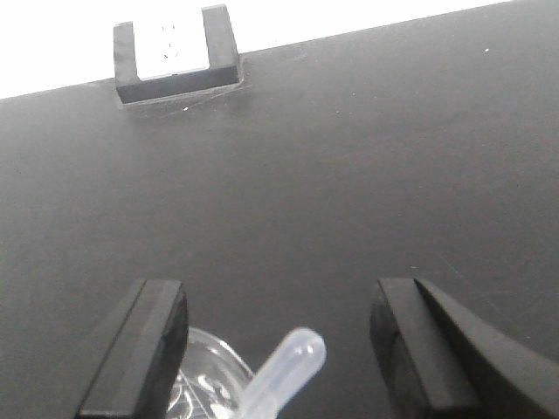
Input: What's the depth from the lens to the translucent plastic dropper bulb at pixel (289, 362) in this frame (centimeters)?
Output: 11.8 cm
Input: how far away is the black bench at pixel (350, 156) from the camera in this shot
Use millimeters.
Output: 380 mm
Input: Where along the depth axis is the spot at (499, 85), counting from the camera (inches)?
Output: 17.0 in
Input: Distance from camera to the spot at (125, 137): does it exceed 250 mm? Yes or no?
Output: yes
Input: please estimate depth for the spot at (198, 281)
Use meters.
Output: 0.301 m
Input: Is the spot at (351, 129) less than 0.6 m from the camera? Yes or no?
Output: yes
